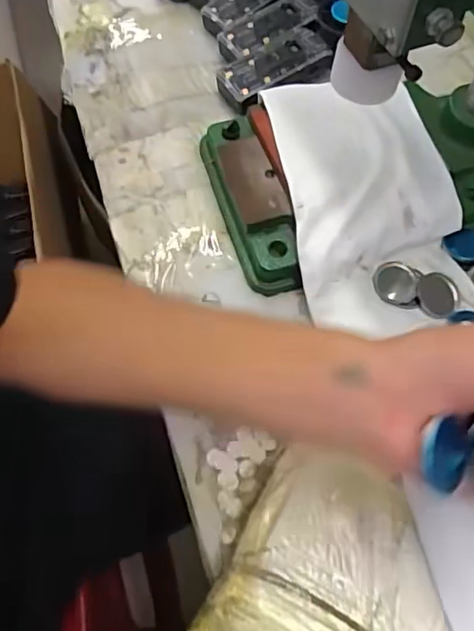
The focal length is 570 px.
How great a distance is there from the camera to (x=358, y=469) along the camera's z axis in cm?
35.1

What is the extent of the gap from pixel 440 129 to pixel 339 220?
0.461ft

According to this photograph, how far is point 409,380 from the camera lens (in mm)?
250

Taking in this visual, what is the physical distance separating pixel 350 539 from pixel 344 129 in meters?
0.27

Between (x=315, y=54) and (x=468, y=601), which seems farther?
(x=315, y=54)

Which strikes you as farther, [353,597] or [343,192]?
[343,192]

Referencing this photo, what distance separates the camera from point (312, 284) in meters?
0.40

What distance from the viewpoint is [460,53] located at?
0.53 m

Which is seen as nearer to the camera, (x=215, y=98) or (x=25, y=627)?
(x=25, y=627)

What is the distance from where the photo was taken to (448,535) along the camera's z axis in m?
0.34

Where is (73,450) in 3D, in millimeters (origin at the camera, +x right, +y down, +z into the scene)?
(-125, 95, 482)

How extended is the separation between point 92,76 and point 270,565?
421mm

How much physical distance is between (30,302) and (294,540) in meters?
0.19

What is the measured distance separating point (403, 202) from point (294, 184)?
0.262 feet

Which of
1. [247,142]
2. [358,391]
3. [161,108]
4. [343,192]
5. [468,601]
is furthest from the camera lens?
[161,108]

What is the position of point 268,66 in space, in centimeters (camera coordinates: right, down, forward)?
(2.9, -22.8, 47.9)

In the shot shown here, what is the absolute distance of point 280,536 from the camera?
341mm

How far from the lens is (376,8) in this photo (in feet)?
0.89

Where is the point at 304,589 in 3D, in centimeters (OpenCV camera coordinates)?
(3.6, 13.1, 33.0)

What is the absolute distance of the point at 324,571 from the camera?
1.091ft

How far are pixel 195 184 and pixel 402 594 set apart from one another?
0.30 m

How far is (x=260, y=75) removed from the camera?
0.48 metres

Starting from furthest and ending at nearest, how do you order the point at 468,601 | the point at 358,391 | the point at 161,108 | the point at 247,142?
the point at 161,108, the point at 247,142, the point at 468,601, the point at 358,391
